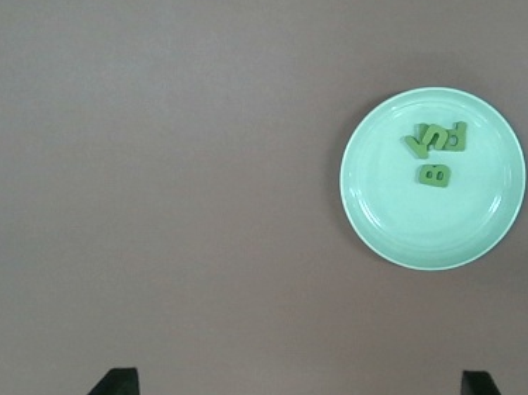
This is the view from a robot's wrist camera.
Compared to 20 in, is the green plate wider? No
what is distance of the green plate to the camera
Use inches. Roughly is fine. 24 in
